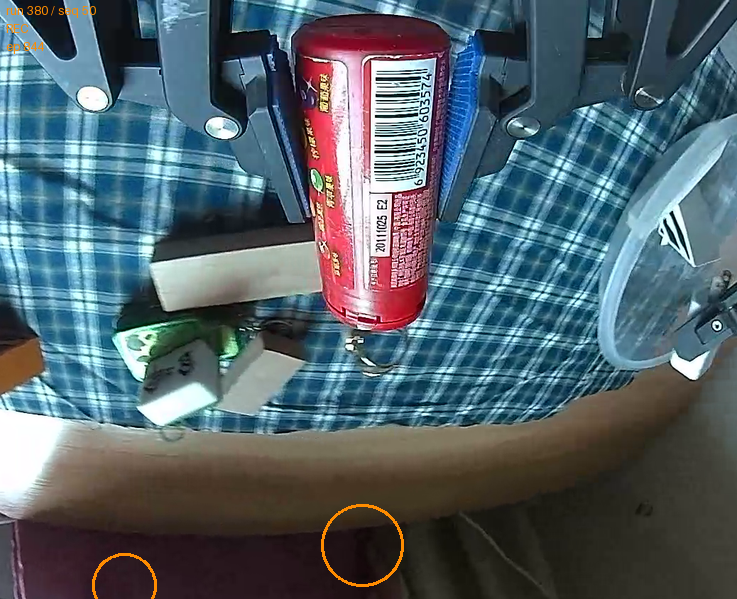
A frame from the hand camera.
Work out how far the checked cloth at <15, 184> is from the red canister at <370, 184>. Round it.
I get 17 centimetres.
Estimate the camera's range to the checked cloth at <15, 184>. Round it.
Close to 14 centimetres.
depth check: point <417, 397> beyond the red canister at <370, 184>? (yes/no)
yes
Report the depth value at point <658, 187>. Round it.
20 centimetres, roughly.
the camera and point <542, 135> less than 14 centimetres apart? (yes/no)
no
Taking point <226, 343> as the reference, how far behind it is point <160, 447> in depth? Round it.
About 7 centimetres.
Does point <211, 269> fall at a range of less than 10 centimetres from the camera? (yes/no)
no
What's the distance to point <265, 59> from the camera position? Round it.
Somewhere near 7 centimetres.
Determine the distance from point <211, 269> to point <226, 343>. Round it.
It's about 4 centimetres.
